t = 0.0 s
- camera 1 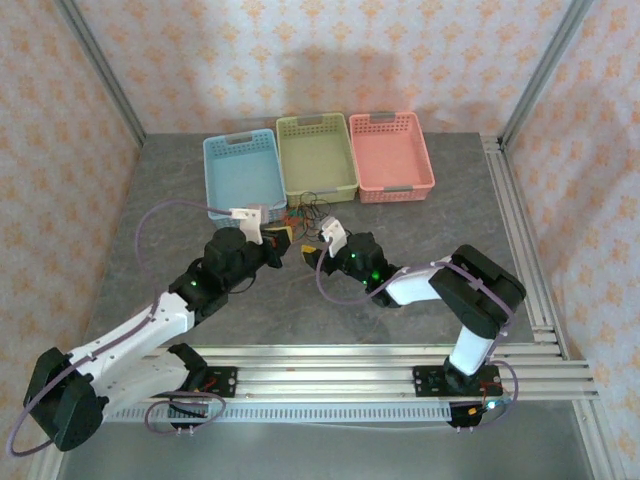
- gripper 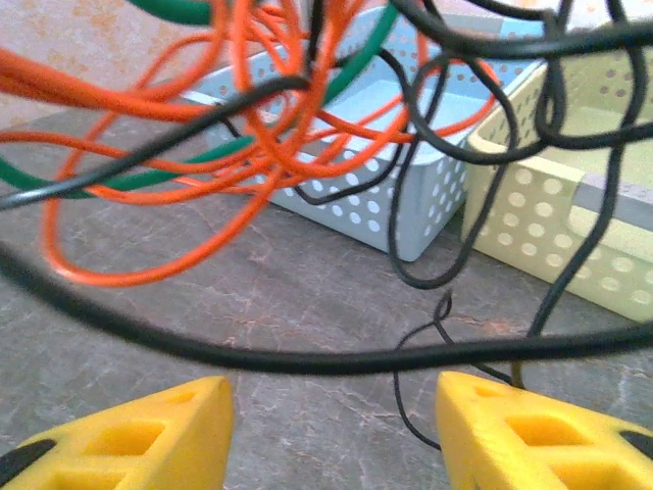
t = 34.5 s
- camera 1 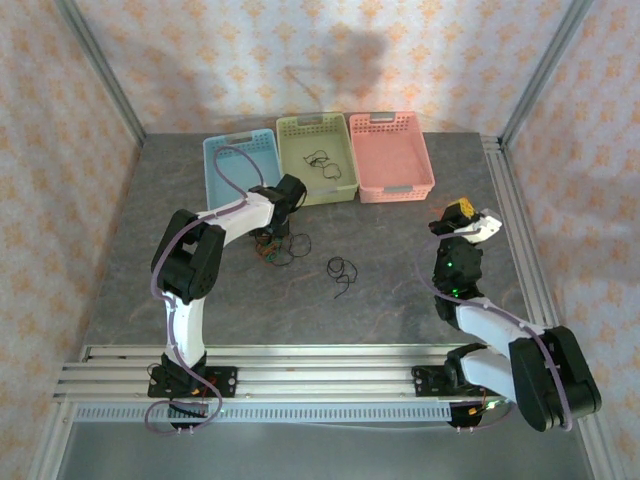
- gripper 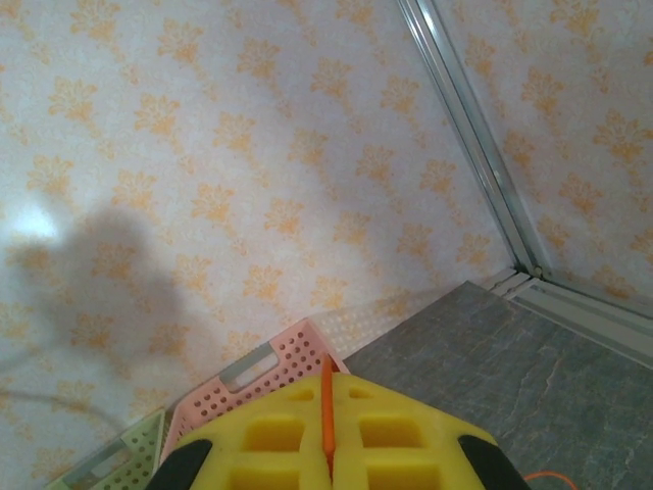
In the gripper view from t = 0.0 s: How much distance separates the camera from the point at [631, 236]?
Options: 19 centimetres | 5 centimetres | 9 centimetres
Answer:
19 centimetres
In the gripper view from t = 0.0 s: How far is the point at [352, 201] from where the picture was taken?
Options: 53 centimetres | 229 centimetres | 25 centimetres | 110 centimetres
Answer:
25 centimetres
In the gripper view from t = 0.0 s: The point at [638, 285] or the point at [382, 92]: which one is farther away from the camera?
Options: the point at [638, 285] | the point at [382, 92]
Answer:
the point at [382, 92]
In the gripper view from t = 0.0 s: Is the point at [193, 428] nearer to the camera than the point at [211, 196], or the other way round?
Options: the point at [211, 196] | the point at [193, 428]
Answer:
the point at [193, 428]
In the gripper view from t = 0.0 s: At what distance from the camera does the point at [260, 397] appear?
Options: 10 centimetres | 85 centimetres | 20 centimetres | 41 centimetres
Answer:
20 centimetres
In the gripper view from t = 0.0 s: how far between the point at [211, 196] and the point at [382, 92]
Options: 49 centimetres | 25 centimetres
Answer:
25 centimetres
